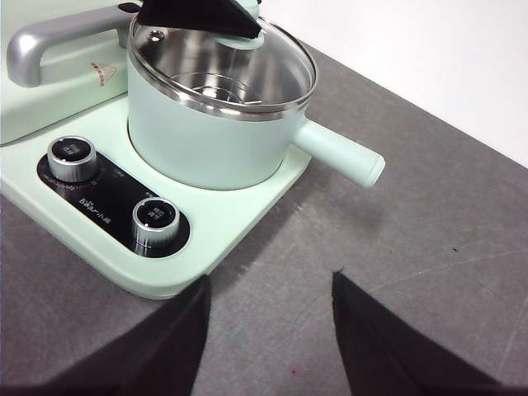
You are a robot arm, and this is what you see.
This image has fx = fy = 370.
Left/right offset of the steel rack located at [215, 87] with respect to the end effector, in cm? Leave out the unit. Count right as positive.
-5.4
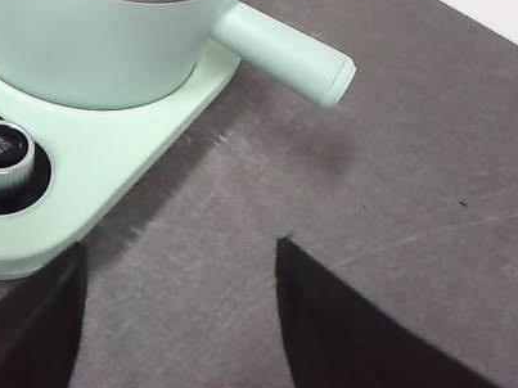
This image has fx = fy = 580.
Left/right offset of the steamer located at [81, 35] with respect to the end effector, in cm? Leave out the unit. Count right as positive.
-4.9
